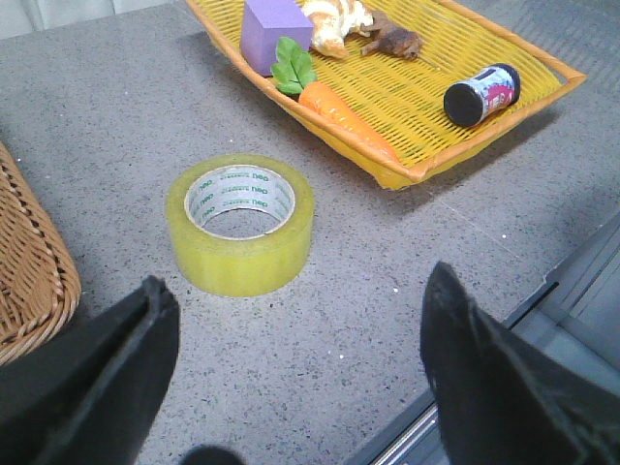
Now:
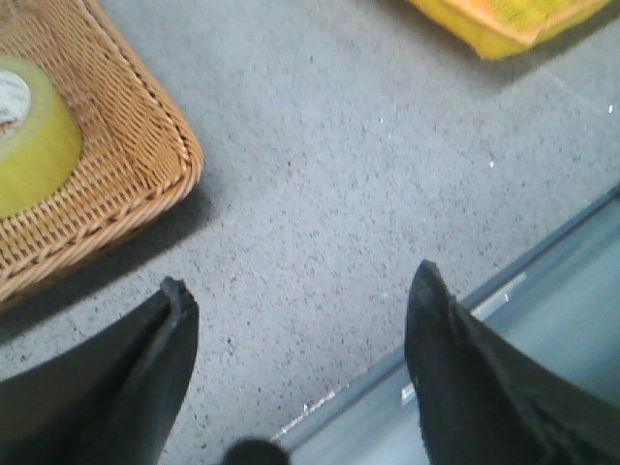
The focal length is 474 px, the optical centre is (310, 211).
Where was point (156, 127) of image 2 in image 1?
[36, 257]
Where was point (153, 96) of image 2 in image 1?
[36, 225]
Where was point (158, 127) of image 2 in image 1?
[38, 258]
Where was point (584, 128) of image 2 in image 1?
[481, 254]
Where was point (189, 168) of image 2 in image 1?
[61, 304]
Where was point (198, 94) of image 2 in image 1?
[98, 219]
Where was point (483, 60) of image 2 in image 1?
[385, 190]
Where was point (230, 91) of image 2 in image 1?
[133, 216]
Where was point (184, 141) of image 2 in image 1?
[61, 275]
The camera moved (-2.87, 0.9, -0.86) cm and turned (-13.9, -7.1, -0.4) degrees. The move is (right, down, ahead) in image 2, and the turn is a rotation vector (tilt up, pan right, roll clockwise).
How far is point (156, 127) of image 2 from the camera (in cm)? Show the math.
Match in image 1: (36, 257)
Lens distortion: small
Corrected for the turn = (36, 257) rotated by (13.9, 7.1, 0.4) degrees = (108, 140)
Parallax in x = 108 - 156 = -48 px
Pixels from centre = 108 - 310 = -202 px
Depth = (focal length * move right - pixels from centre * move ahead) / parallax = (474 * (-2.87) - (-202) * (-0.86)) / (-48) = (-1360.38 - 173.72) / (-48) = -1534.1 / (-48) = 32.0 cm
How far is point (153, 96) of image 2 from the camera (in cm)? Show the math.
Match in image 1: (36, 225)
Lens distortion: small
Corrected for the turn = (36, 225) rotated by (13.9, 7.1, 0.4) degrees = (105, 109)
Parallax in x = 105 - 153 = -48 px
Pixels from centre = 105 - 310 = -205 px
Depth = (focal length * move right - pixels from centre * move ahead) / parallax = (474 * (-2.87) - (-205) * (-0.86)) / (-48) = (-1360.38 - 176.3) / (-48) = -1536.68 / (-48) = 32.0 cm
